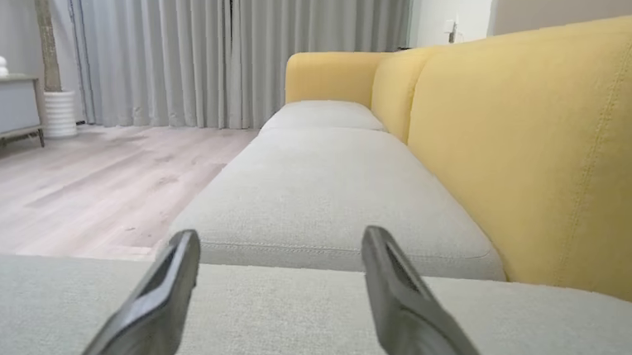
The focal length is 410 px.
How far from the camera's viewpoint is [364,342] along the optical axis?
1.096 feet

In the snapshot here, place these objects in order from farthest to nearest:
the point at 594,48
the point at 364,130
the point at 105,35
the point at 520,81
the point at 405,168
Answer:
the point at 105,35, the point at 364,130, the point at 405,168, the point at 520,81, the point at 594,48

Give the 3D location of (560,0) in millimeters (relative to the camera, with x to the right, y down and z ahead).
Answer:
(687, -499, 1246)

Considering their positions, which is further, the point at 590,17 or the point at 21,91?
the point at 21,91

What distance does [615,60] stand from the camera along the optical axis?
0.544 m

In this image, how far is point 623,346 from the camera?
36.9 centimetres

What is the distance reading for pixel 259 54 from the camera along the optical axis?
3630 millimetres

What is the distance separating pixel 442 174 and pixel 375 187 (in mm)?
337

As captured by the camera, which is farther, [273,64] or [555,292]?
[273,64]

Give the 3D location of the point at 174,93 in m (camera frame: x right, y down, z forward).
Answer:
(-1.310, -0.774, 3.719)

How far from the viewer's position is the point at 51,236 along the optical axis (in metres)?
1.367

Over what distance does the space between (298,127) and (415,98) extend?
45.5 cm

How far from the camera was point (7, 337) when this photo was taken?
11.89 inches

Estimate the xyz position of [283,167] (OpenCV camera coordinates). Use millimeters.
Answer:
(-77, -23, 943)

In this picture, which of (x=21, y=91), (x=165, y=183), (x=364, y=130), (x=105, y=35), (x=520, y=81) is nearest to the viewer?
(x=520, y=81)

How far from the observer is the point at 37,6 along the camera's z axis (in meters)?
2.852

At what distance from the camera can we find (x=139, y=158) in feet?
8.329

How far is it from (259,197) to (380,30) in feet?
10.365

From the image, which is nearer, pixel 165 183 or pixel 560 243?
pixel 560 243

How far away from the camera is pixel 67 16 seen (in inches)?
138.17

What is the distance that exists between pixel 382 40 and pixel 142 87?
2.177 m

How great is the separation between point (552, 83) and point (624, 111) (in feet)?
0.420

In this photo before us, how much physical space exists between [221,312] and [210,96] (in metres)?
3.581
